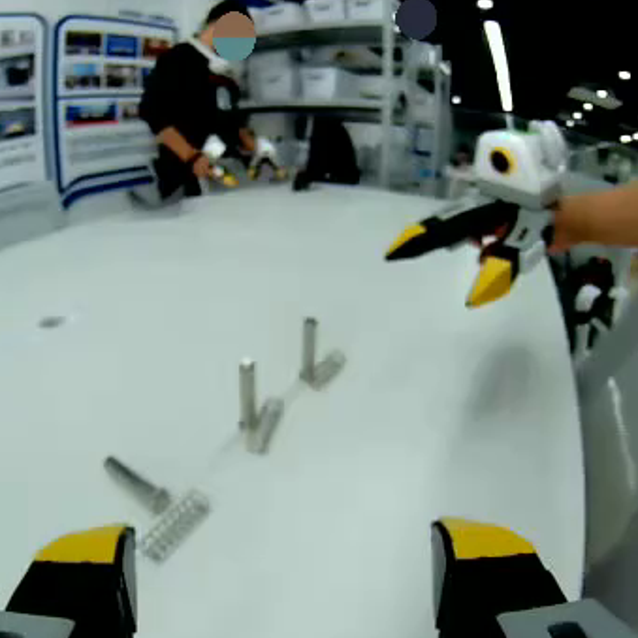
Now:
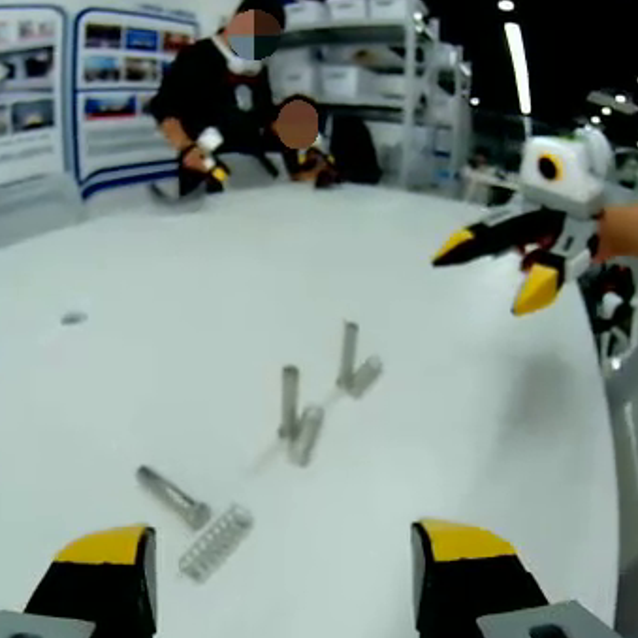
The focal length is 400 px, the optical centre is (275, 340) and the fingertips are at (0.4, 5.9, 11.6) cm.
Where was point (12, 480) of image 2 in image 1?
out of view
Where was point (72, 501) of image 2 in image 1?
[46, 493]
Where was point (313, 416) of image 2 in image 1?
[273, 409]
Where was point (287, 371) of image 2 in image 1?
[244, 367]
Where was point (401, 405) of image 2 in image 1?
[365, 396]
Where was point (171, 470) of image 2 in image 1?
[136, 459]
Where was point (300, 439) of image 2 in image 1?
[259, 430]
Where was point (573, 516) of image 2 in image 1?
[539, 501]
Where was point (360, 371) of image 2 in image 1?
[322, 365]
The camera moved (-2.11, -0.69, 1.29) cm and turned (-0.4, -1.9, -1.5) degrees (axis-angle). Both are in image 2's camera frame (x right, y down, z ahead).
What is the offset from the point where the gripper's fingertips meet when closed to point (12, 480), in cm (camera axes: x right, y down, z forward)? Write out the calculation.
Match in image 1: out of view, so can't triangulate
Depth by eye ≈ 23.2 cm
Right of the camera ≈ -19.1 cm
Down from the camera ≈ 10.2 cm
From the fingertips = (right, down, depth) − fingertips = (-19.1, 10.2, 23.2) − (0.4, 5.9, 11.6) = (-19.5, 4.3, 11.6) cm
Between the fingers? no
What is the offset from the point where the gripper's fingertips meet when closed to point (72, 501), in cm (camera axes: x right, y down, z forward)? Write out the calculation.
Match in image 1: (46, 493)
Lens distortion: too large to triangulate
Depth by eye ≈ 22.6 cm
Right of the camera ≈ -13.5 cm
Down from the camera ≈ 10.7 cm
From the fingertips = (right, down, depth) − fingertips = (-13.5, 10.7, 22.6) − (0.4, 5.9, 11.6) = (-13.9, 4.8, 11.0) cm
Between the fingers? no
